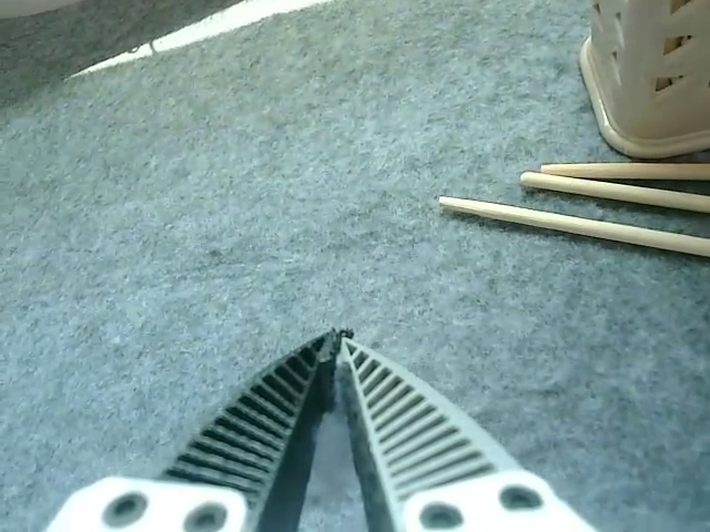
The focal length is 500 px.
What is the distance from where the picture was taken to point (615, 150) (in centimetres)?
19.2

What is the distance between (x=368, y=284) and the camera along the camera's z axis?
202 millimetres

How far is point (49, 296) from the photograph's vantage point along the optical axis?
0.270m

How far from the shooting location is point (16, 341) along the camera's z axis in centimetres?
26.3

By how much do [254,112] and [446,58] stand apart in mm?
108

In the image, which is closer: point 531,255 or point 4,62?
point 531,255

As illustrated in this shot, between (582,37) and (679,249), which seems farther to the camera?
(582,37)

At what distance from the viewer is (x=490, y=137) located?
0.215 metres

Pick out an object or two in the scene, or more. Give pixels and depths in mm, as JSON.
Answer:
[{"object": "grey carpet", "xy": [221, 201], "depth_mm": 256}]

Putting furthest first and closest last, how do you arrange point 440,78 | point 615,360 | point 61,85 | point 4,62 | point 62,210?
1. point 4,62
2. point 61,85
3. point 62,210
4. point 440,78
5. point 615,360

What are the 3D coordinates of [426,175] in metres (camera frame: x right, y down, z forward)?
(0.031, -0.039, 0.217)

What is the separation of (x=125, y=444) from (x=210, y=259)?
8.7 centimetres

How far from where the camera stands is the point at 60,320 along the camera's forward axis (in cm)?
25.8

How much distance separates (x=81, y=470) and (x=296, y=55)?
23.7cm

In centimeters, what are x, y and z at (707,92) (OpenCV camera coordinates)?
(11.2, -5.5, 15.9)

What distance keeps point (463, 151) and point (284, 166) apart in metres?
0.089

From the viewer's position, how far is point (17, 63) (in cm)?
42.5

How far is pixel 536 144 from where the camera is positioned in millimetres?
205
